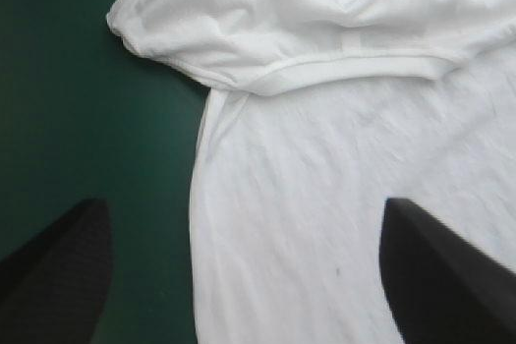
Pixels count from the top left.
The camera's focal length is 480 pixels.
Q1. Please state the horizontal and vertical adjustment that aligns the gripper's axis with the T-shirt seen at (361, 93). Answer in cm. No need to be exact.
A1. right by 10 centimetres, down by 6 centimetres

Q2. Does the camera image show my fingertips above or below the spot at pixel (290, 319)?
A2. above

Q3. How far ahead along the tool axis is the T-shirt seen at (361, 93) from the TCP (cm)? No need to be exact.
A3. 27 centimetres

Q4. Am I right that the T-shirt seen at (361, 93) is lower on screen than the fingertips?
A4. no

